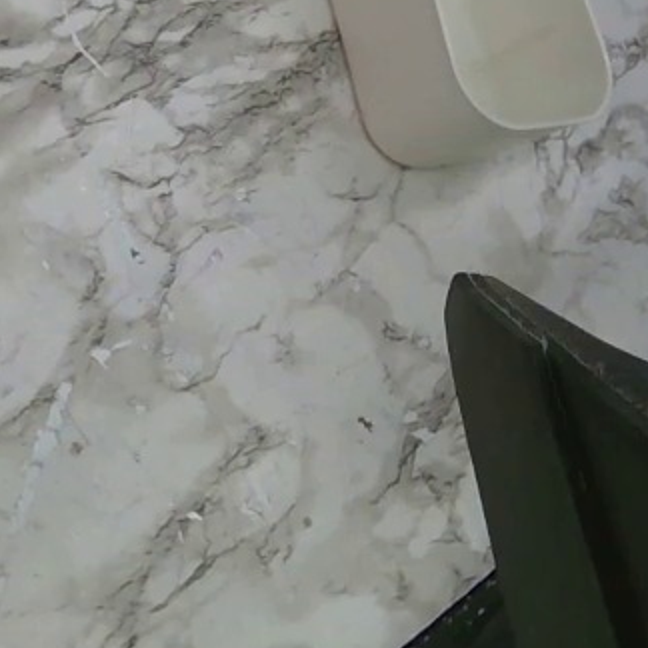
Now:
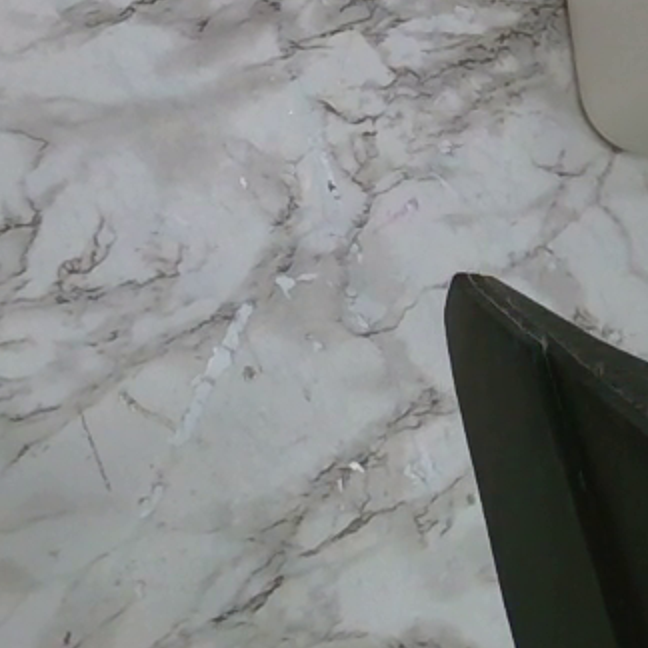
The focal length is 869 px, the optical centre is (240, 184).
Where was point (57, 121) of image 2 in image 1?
out of view
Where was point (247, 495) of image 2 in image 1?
[90, 566]
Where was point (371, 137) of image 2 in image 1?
[167, 197]
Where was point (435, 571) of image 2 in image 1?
[282, 596]
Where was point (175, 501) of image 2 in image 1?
[18, 588]
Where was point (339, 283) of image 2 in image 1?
[153, 344]
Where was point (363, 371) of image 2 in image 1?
[188, 423]
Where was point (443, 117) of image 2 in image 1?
[235, 166]
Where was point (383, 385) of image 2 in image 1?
[209, 432]
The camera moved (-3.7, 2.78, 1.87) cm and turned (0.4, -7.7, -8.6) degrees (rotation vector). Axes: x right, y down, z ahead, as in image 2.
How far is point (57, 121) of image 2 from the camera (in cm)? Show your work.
Match in image 1: out of view, so can't triangulate
Depth by eye ≈ 32.6 cm
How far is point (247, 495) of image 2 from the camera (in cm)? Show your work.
Match in image 1: (90, 566)
Lens distortion: small
Without the rotation = (90, 566) rotated by (-0.4, 7.7, 8.6) degrees = (153, 549)
Parallax in x = 153 − 247 = -94 px
Pixels from centre = 153 − 240 = -87 px
Depth = (focal length × move right − pixels from centre × move ahead) / parallax = (869 × (-3.7) − (-87) × 1.87) / (-94) = (-3215.3 − (-162.69)) / (-94) = -3052.61 / (-94) = 32.5 cm
